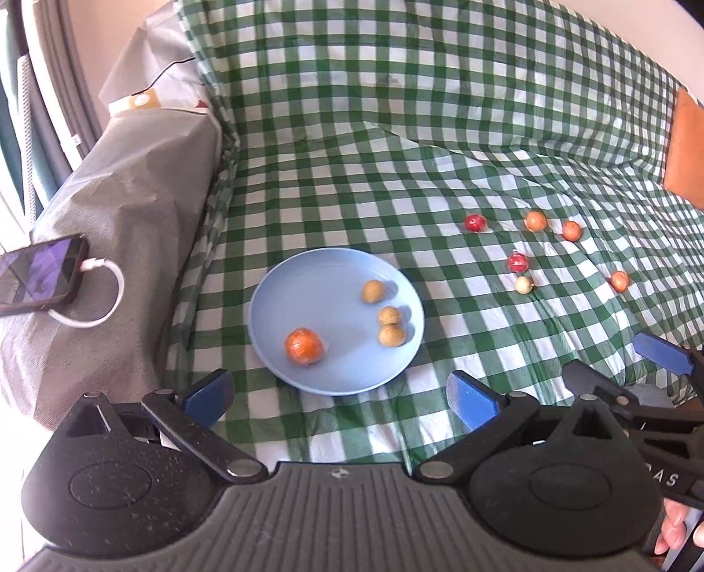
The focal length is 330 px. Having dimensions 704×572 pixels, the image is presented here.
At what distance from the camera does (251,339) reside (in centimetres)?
33.1

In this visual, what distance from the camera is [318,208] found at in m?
0.506

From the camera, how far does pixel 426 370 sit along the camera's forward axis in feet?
1.145

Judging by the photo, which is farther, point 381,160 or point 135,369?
point 381,160

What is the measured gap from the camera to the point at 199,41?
0.429 meters

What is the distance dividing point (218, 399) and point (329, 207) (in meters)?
0.432

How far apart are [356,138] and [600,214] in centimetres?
55.6

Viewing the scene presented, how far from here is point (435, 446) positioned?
0.979 feet

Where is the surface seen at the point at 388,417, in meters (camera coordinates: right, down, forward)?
(0.046, 0.126, 0.316)

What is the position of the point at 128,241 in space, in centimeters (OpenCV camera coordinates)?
(-21.7, -5.3, 27.7)

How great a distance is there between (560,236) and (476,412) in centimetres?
55.1

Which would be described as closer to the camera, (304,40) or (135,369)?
(135,369)

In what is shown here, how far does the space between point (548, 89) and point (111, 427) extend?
0.897 metres

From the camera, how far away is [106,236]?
0.845 feet

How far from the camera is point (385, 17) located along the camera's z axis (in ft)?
1.519

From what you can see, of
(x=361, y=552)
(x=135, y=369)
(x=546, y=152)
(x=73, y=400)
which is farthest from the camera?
(x=546, y=152)

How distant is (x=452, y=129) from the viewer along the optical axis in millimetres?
626

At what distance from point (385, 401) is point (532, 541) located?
0.982 ft

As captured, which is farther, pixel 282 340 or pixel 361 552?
pixel 282 340

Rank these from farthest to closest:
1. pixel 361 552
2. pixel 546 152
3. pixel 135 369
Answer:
pixel 546 152 → pixel 135 369 → pixel 361 552

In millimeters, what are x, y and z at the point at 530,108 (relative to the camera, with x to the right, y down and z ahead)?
(437, -433, 585)

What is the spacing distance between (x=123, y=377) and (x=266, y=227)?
313 millimetres

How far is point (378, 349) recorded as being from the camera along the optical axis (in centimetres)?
35.5
